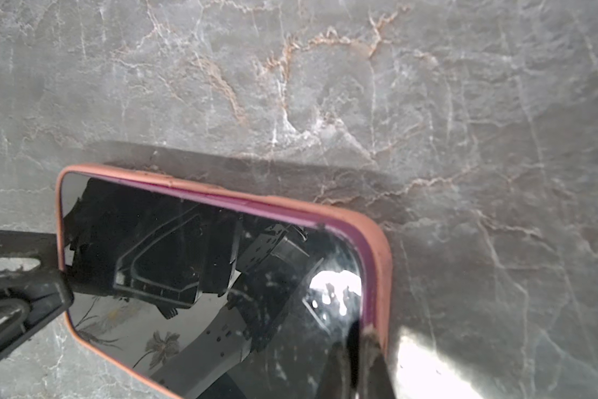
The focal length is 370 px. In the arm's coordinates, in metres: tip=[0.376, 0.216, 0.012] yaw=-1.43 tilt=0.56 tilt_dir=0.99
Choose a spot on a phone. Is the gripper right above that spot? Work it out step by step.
Phone: pixel (220, 284)
Spot straight below the gripper: (376, 325)
Error right in the image ≈ -0.051 m
Error up in the image ≈ 0.007 m
Image right, in the arm's axes = (cos(yaw), sin(yaw)) = (cos(-1.43), sin(-1.43)) = (0.140, -0.990)
Image up, in the arm's axes = (-sin(yaw), cos(yaw)) = (0.990, 0.140)
Move = error right × image right + error up × image up = -0.051 × (0.140, -0.990) + 0.007 × (0.990, 0.140) = (0.000, 0.051) m
New position = tip + move = (0.376, 0.216) + (0.000, 0.051) = (0.376, 0.267) m
Length of the move = √(0.000² + 0.051²) = 0.051 m
Lined up (within 0.02 m)? 0.051 ≥ 0.02, so no
